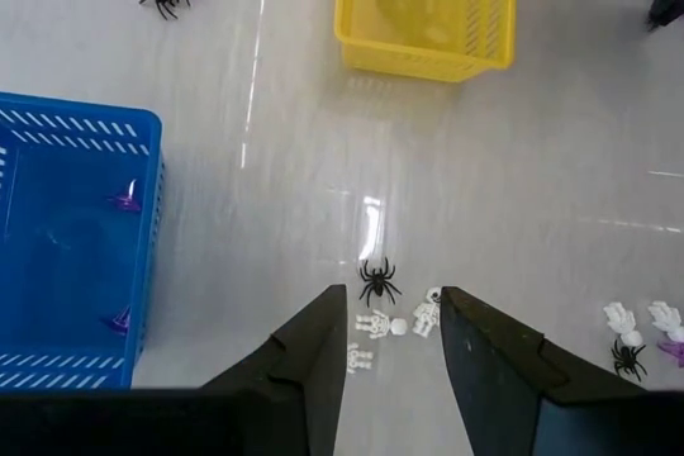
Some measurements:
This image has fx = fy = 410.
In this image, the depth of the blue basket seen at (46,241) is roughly 252 millimetres.
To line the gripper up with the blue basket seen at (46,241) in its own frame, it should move 204 millimetres to the left and 36 millimetres down.
